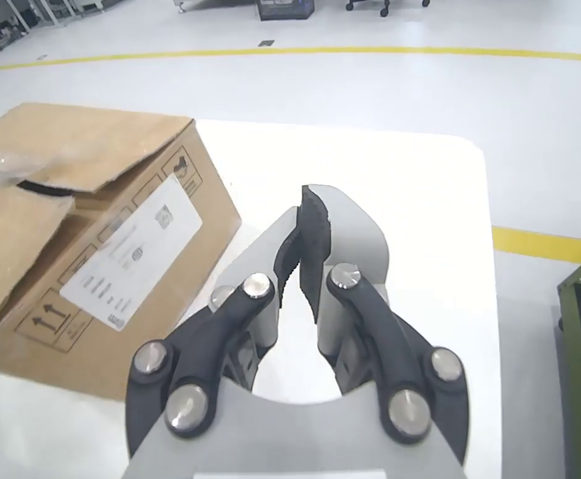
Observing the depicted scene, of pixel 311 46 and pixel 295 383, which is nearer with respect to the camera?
pixel 295 383

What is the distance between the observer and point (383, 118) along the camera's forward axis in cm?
142.2

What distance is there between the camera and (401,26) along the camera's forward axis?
6.442ft

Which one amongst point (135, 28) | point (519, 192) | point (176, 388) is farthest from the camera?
point (135, 28)

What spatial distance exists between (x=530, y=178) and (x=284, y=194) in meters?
1.16

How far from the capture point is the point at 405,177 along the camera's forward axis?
0.39 m

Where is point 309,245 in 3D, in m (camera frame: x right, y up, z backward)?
(0.006, -0.002, -0.111)

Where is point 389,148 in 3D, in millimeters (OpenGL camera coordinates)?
(147, 139, -431)

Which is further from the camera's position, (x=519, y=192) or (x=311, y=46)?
(x=311, y=46)

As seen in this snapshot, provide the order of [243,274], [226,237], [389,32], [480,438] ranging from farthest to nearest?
1. [389,32]
2. [226,237]
3. [480,438]
4. [243,274]

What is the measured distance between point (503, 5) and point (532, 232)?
7.305ft

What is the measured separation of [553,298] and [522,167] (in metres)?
0.57

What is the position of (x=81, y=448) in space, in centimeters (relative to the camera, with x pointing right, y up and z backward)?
(-19.8, -19.8, -28.9)

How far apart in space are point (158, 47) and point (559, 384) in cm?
333.8

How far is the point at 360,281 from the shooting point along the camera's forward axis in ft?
0.28

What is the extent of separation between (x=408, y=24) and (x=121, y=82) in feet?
7.40

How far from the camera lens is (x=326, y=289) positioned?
8.6 cm

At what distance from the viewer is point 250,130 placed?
0.52 m

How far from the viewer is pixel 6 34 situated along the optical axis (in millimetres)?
3555

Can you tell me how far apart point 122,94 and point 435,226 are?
2.48 m

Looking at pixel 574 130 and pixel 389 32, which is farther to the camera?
pixel 389 32

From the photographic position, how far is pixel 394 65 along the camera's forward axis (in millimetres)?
1682

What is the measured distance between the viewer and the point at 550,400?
0.70 metres
